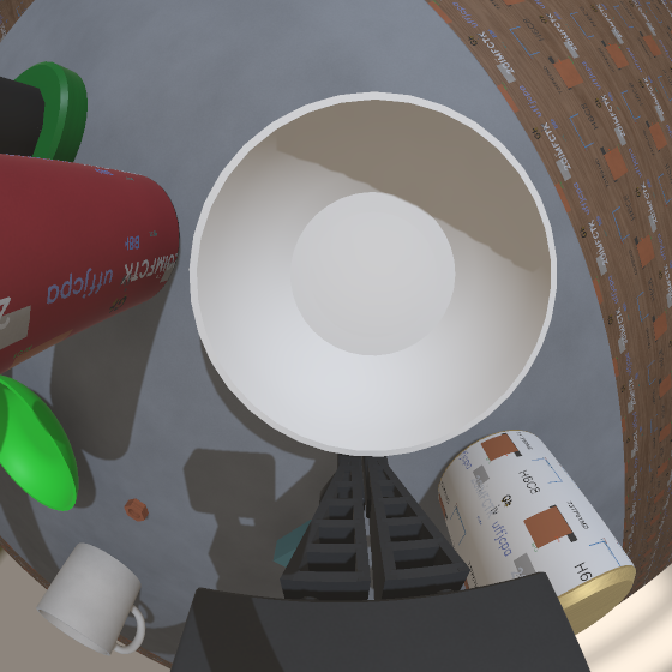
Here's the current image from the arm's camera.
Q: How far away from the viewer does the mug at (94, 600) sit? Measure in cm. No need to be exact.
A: 18 cm
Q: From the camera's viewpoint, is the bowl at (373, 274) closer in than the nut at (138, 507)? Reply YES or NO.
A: YES
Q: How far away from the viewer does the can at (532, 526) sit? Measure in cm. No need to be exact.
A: 10 cm
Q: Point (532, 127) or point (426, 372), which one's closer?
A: Point (426, 372)
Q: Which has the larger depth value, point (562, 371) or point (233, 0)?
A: Point (562, 371)
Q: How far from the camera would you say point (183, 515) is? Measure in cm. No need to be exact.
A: 20 cm
